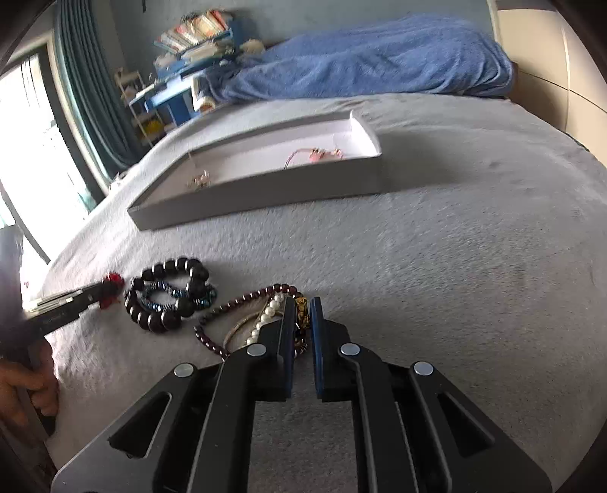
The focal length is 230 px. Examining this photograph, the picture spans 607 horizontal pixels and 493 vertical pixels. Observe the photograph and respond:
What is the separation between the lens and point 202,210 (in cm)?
22.2

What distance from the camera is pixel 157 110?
1.658 metres

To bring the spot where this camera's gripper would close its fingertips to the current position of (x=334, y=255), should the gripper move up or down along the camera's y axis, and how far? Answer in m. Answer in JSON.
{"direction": "up", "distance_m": 0.032}

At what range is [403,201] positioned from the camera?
0.185 metres

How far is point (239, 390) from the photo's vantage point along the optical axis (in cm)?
5.9

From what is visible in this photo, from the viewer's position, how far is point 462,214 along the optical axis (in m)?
0.158

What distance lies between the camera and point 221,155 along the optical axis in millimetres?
367

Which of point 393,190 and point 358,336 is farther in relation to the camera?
point 393,190

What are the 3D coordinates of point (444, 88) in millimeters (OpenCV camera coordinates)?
(497, -557, 551)

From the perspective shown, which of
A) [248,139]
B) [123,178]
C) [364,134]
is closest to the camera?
[364,134]

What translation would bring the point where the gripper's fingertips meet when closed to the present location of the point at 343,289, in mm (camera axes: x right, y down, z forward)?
(24, -12, 9)

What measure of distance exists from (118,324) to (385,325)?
21.2 centimetres

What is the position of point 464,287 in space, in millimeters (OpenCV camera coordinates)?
(100, 23, 115)

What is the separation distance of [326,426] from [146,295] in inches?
6.82

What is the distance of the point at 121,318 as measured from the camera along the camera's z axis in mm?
157

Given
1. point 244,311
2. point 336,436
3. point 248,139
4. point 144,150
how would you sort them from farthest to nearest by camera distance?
point 144,150 → point 248,139 → point 244,311 → point 336,436

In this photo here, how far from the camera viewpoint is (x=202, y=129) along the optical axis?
26.57 inches

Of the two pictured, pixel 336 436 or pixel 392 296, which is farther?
pixel 392 296

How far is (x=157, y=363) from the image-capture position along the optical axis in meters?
0.121

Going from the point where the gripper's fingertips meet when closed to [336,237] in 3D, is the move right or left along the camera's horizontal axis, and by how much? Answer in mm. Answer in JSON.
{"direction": "right", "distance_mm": 25}

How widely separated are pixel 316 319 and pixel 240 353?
0.125 ft

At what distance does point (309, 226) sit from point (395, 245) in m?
0.070

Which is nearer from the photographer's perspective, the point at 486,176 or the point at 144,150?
the point at 486,176

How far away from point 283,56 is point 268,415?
1331mm

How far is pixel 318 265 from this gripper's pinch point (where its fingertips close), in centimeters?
3.9

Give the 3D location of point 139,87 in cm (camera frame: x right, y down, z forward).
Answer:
(-152.1, -152.6, 139.2)

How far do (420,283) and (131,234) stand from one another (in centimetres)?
34.4
